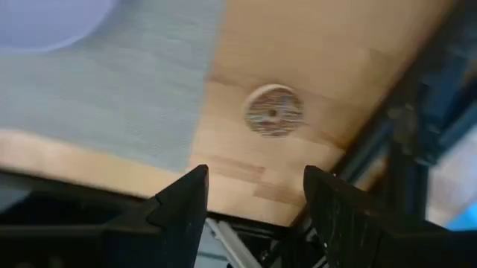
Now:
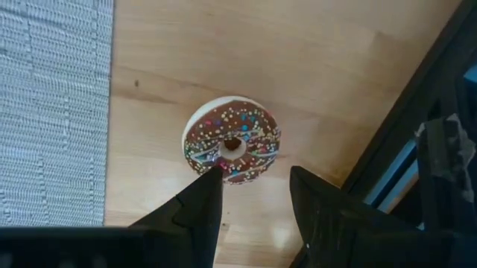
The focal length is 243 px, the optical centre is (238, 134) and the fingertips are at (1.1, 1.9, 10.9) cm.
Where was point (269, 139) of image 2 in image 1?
[297, 112]
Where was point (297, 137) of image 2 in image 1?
[316, 112]
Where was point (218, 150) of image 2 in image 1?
[264, 115]
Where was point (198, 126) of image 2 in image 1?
[253, 100]
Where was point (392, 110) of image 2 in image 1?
[379, 98]
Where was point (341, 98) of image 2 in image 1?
[346, 89]
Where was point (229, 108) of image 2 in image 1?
[275, 91]
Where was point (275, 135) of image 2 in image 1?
[301, 109]
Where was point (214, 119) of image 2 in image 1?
[263, 97]
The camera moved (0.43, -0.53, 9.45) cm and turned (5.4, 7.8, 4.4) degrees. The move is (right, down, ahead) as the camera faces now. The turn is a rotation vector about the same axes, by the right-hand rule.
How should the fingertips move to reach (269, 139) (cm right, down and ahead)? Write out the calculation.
Same point in image 1: (297, 112)
Lens distortion: small
With the camera's turn undone = (297, 112) rotated by (-5.4, -7.8, -4.4) degrees = (262, 132)
Disparity in x = 262 - 269 = -7 px, too small to triangulate
Depth ≈ 12.3 cm
Right of the camera = (x - centre x) × depth / focal length = (269 - 238) × 12.3 / 243 = 1.6 cm
Down from the camera = (y - centre y) × depth / focal length = (139 - 134) × 12.3 / 243 = 0.3 cm
Offset = (right, down, depth) - fingertips = (1.6, 0.3, 12.3) - (1.1, 1.9, 10.9) = (0.5, -1.6, 1.4) cm
If I closed now, would that point be between the fingertips? no
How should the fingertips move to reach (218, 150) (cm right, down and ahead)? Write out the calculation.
Same point in image 1: (264, 115)
Lens distortion: small
With the camera's turn undone = (264, 115) rotated by (-5.4, -7.8, -4.4) degrees = (230, 137)
Disparity in y = 137 - 150 = -13 px
Pixels from centre = 137 - 134 = 3 px
Depth = (focal length × move down - pixels from centre × move ahead) / disparity = (243 × (-0.53) - 3 × 9.45) / (-13) = (-128.79 - 28.35) / (-13) = -157.14 / (-13) = 12.1 cm
Right of the camera = (x - centre x) × depth / focal length = (218 - 238) × 12.1 / 243 = -1.0 cm
Down from the camera = (y - centre y) × depth / focal length = (150 - 134) × 12.1 / 243 = 0.8 cm
Offset = (right, down, depth) - fingertips = (-1.0, 0.8, 12.1) - (1.1, 1.9, 10.9) = (-2.1, -1.1, 1.2) cm
If I closed now, would that point be between the fingertips? maybe
